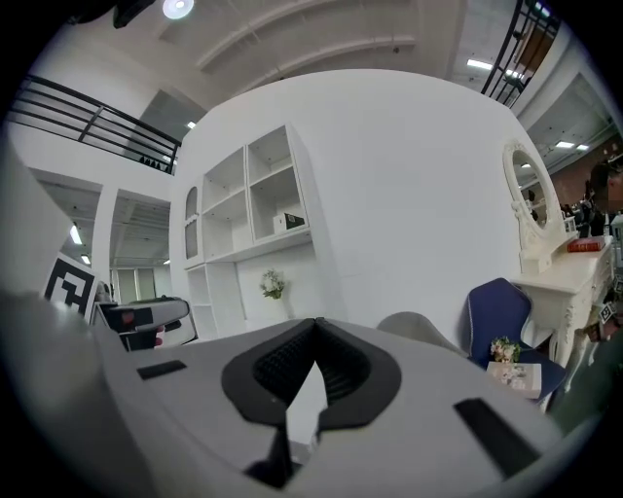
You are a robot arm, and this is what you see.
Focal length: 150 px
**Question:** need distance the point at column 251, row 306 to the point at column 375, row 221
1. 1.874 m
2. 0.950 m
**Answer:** 2

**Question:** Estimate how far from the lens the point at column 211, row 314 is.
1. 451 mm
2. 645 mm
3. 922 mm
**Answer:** 3

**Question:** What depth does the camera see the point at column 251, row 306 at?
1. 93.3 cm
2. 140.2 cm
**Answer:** 1

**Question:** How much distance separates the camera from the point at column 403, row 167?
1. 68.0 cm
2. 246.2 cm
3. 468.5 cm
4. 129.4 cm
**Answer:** 1

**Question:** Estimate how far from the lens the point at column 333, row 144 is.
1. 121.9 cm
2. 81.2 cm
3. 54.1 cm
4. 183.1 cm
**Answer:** 2

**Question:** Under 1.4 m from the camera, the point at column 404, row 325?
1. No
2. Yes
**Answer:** 2

